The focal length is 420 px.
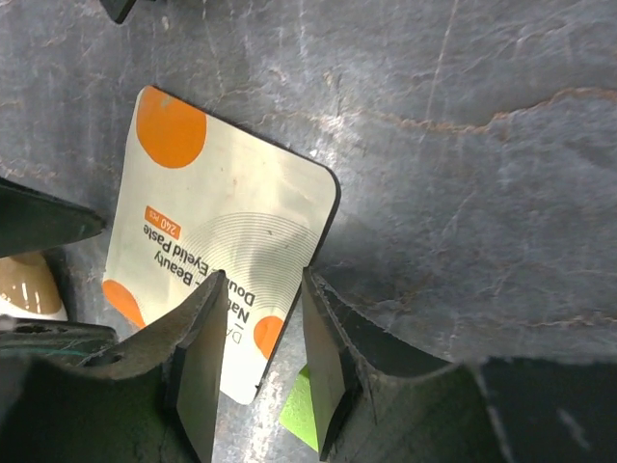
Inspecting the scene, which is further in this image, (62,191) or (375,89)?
(62,191)

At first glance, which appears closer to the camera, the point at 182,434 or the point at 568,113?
the point at 182,434

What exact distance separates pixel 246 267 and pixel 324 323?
75 mm

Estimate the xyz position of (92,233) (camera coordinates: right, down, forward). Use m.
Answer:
(-0.106, 0.001, 0.195)

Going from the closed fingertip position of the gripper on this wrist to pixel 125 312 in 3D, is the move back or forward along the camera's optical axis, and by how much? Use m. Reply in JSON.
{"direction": "forward", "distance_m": 0.058}

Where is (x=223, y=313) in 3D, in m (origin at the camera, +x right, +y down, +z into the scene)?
(-0.028, 0.026, 0.132)

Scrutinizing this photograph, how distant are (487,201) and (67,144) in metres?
0.190

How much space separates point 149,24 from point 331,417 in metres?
0.157

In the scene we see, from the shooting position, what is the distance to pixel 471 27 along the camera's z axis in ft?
0.376

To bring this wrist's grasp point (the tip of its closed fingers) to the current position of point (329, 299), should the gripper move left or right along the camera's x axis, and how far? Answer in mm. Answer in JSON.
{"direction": "right", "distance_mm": 21}

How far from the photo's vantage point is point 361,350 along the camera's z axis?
7.9 centimetres

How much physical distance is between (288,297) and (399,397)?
115 mm

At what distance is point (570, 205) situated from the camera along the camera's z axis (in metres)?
0.114

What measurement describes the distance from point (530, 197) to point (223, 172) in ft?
0.336

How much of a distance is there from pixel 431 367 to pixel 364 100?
0.086 meters

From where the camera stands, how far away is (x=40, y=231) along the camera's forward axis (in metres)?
0.181

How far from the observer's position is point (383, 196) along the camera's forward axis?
135 mm

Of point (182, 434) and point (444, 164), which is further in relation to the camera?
point (444, 164)

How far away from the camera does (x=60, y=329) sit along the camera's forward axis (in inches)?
5.54

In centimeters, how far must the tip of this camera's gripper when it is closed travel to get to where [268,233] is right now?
1.8

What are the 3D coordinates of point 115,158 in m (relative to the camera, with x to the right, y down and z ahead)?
(-0.090, -0.034, 0.186)

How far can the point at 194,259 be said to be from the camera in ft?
0.581

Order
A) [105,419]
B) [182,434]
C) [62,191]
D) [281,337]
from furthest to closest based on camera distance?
[62,191]
[281,337]
[182,434]
[105,419]

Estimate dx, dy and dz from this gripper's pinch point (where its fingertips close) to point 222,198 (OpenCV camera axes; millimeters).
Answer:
(-18, -30, 14)

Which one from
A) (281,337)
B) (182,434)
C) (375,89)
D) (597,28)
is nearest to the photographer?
(182,434)

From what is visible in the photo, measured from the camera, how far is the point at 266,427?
0.590 feet

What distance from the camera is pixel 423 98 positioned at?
0.124 metres
